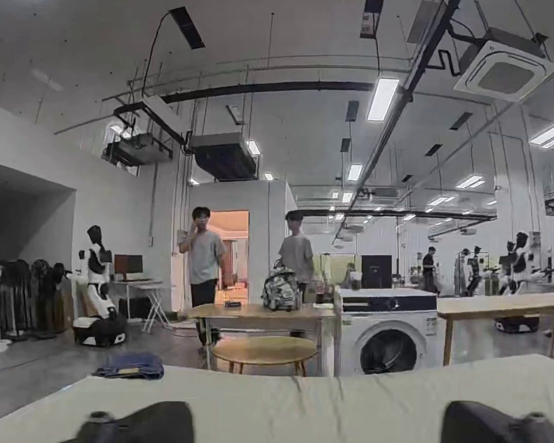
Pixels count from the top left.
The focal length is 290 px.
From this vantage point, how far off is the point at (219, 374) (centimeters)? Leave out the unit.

109.2

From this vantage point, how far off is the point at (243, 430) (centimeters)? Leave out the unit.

64.7

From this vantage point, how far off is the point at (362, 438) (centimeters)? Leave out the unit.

62.4

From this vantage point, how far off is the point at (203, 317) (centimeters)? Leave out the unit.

167.4

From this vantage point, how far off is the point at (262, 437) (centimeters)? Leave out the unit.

62.1

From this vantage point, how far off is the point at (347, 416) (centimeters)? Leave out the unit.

76.6

